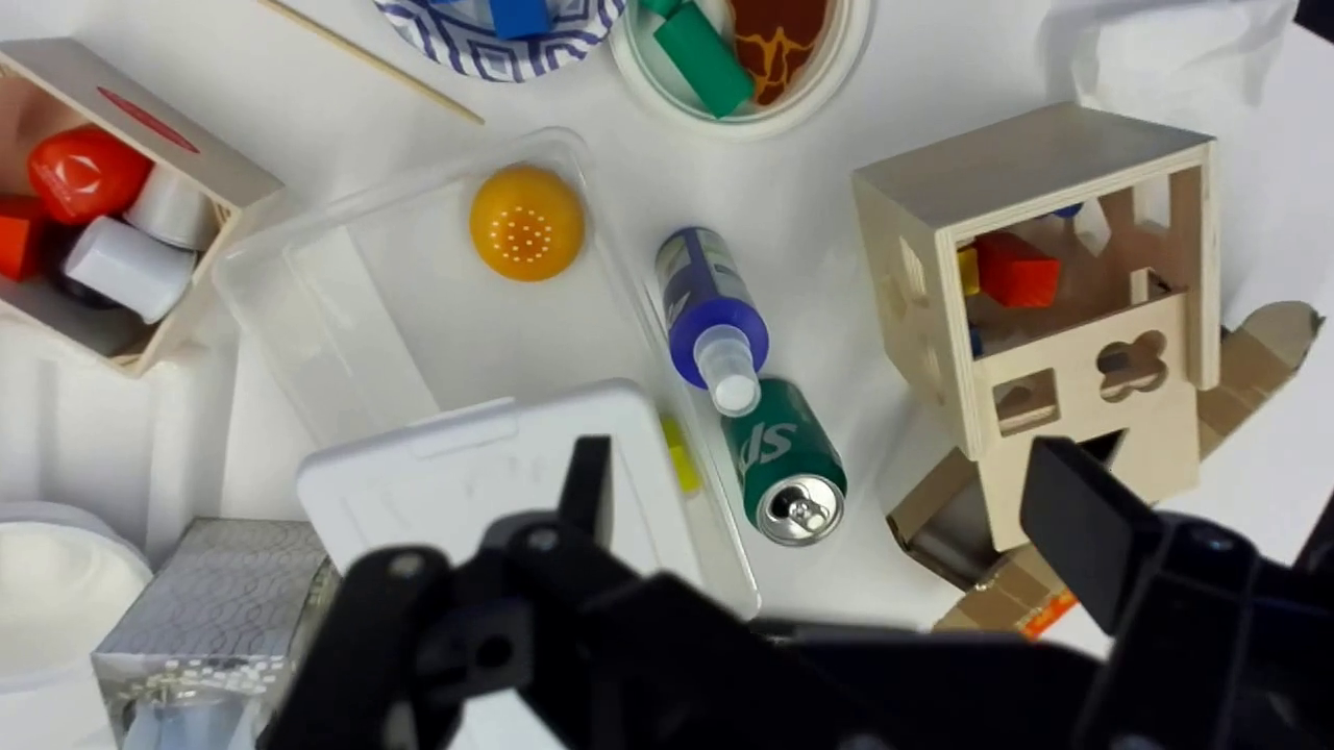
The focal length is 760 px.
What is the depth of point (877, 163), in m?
0.485
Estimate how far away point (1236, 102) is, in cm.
48.7
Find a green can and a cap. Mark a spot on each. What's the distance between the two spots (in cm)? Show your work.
Green can: at (789, 457), depth ≈ 45.6 cm
Cap: at (726, 366), depth ≈ 34.7 cm
Difference in the image plane ≈ 7.0 cm
Depth difference = 45.6 − 34.7 = 10.9 cm
Total distance = √(difference in the image plane² + depth difference²) = √(7.0² + 10.9²) = 13.0 cm
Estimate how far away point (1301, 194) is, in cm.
52.0
